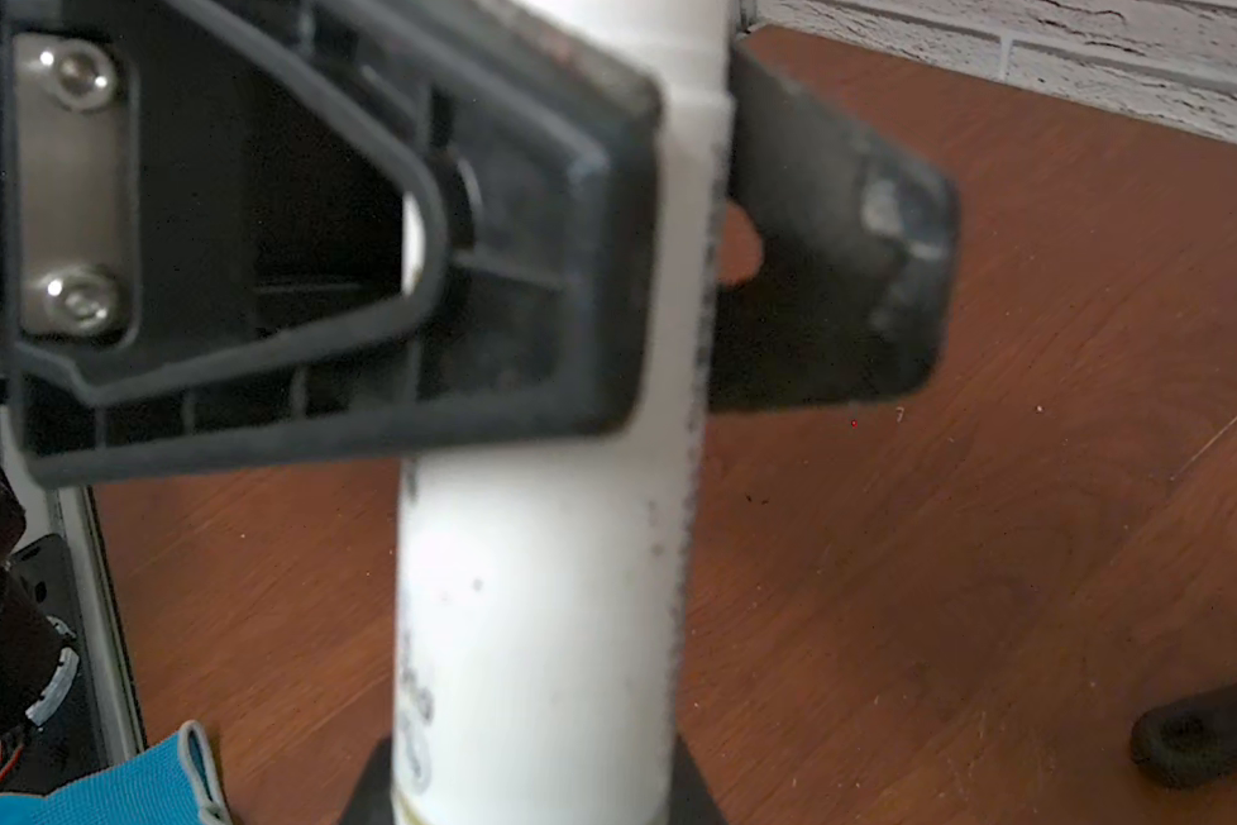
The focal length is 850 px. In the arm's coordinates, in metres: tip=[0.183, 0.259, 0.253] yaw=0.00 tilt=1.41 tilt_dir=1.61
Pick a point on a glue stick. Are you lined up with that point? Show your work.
Glue stick: at (544, 605)
Spot straight below the gripper: (513, 780)
Offset right in the image ≈ 0.013 m
Offset up in the image ≈ -0.011 m (as if seen from straight overhead; perspective puts the point's pixel above the landing spot)
Image right, in the arm's axes = (cos(yaw), sin(yaw)) = (cos(0.00), sin(0.00)) = (1.000, 0.000)
Image up, in the arm's axes = (-sin(yaw), cos(yaw)) = (0.000, 1.000)
Move = offset right * image right + offset up * image up = 0.013 * (1.000, 0.000) + (-0.011) * (0.000, 1.000) = (0.013, -0.011) m
New position = tip + move = (0.183, 0.259) + (0.013, -0.011) = (0.196, 0.248) m
Length of the move = sqrt(0.013^2 + (-0.011)^2) = 0.017 m
Lined up (within 0.02 m)? 0.017 < 0.02, so yes
